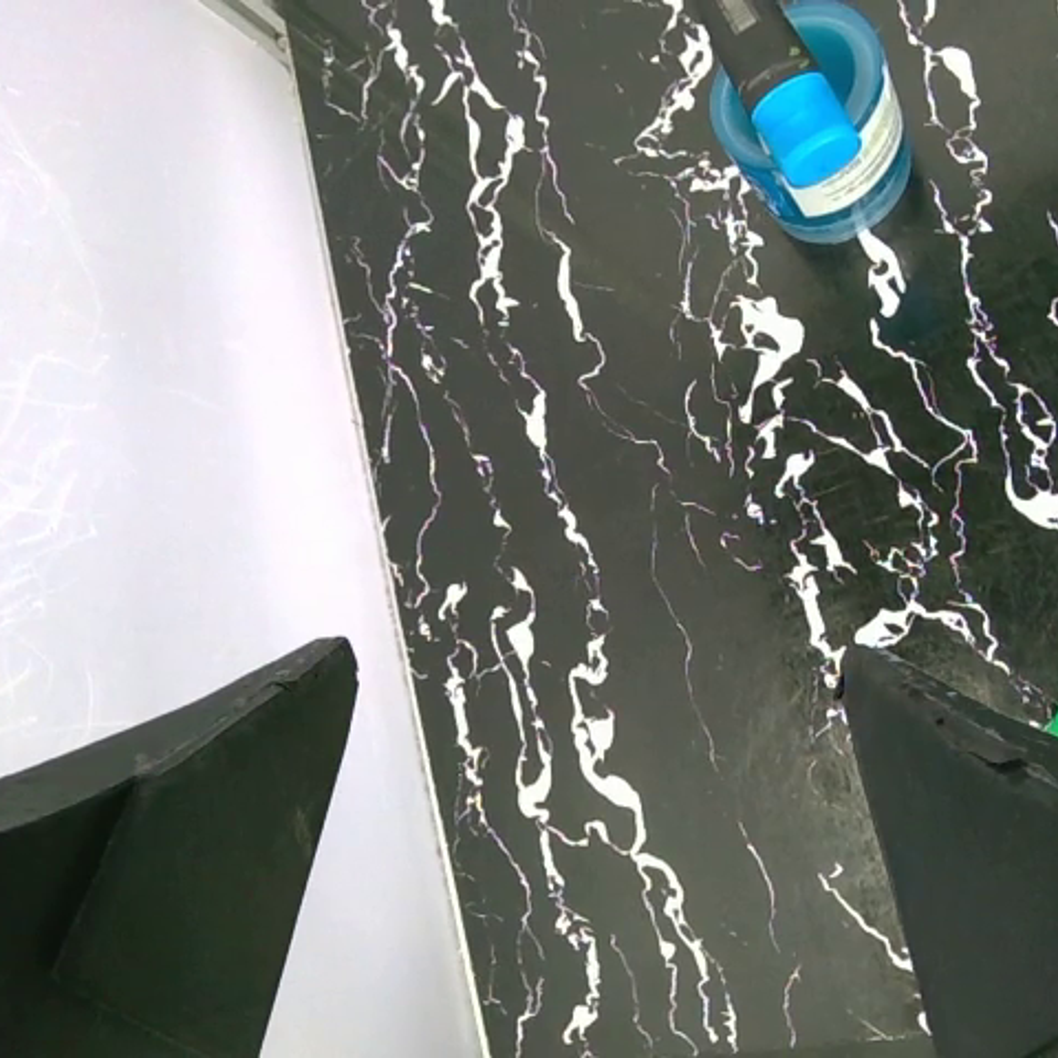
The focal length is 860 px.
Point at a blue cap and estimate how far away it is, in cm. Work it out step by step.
Position in the image: (805, 126)
Edges: (779, 84), (832, 173)
Apparent size = √((832 - 779)² + (173 - 84)²) = 104 px
True size ≈ 3.5 cm
Distance = focal length × true size / apparent size = 860 × 3.5 / 104 = 28.9 cm
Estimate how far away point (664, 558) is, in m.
0.40
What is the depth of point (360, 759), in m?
0.45
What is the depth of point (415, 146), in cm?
49.9
